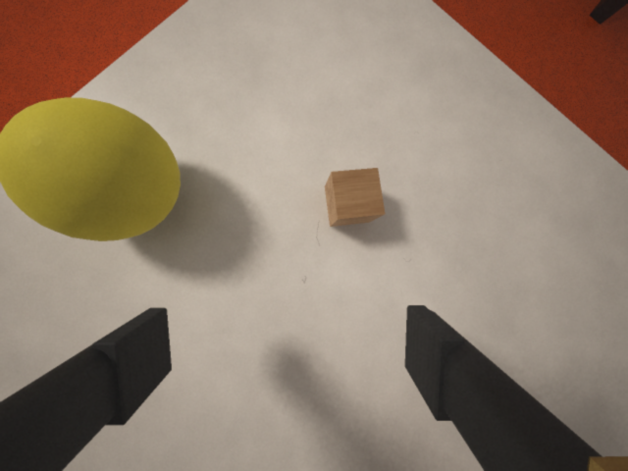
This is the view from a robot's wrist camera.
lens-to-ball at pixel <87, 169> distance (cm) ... 9
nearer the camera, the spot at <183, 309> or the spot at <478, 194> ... spot at <183, 309>
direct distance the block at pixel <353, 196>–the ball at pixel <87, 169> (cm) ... 12
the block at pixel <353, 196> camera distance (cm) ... 14
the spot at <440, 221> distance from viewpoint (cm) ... 17
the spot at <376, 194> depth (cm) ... 14
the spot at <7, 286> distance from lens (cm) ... 14
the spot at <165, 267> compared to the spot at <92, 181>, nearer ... spot at <92, 181>
